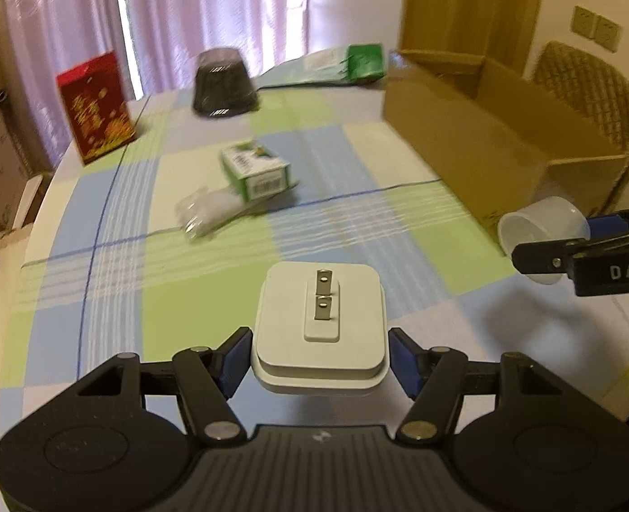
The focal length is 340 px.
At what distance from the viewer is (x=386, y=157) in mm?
459

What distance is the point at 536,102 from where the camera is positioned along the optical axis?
1.352ft

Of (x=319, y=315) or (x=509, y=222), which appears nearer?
(x=319, y=315)

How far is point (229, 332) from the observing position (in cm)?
27.8

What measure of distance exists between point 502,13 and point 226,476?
3.601 feet

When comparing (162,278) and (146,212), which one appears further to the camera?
(146,212)

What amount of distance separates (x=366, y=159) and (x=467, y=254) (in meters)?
0.20

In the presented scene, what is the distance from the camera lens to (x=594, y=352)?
0.25 meters

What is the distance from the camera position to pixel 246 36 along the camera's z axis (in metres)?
1.25

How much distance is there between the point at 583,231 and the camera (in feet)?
0.58

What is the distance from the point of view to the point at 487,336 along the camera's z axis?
27.4cm

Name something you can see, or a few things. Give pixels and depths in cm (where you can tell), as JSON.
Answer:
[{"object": "green pouch", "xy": [329, 67], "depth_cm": 60.7}, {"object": "open cardboard box", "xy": [486, 145], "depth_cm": 31.6}, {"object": "cup", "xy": [540, 235], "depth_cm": 16.4}, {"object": "wicker chair", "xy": [599, 94]}, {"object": "clear plastic packet", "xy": [208, 212]}, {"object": "white plug adapter", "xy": [319, 325], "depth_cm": 13.3}]

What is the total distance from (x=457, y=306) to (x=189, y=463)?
293mm

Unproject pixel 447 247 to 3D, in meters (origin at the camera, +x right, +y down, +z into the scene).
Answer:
(0.146, -0.009, 0.348)

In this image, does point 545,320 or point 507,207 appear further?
point 507,207

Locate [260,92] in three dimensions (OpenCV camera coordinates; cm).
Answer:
(-10.7, -32.1, 60.4)

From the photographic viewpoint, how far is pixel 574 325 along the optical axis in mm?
273

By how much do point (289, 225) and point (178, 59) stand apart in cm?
133.7
